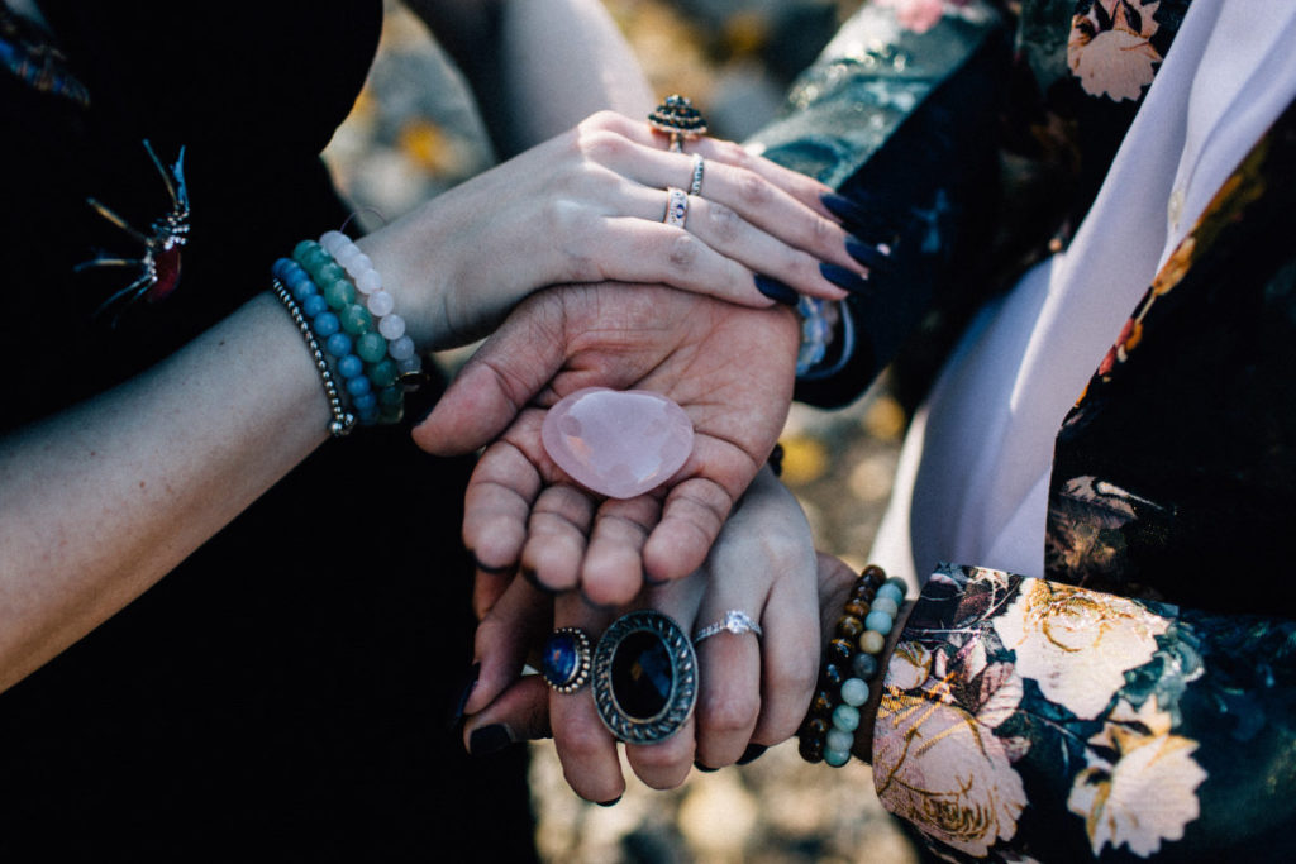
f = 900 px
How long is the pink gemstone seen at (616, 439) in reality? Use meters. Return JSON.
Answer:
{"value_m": 0.052}
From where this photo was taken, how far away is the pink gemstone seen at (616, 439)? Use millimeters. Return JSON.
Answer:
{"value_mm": 309}
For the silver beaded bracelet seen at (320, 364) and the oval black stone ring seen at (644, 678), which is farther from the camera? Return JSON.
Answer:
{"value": "silver beaded bracelet"}
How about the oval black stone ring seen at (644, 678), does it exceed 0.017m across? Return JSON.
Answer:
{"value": true}
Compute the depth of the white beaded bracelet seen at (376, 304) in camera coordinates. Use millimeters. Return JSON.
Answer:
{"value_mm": 326}
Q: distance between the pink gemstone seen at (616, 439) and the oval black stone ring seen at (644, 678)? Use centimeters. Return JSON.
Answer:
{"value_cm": 8.0}
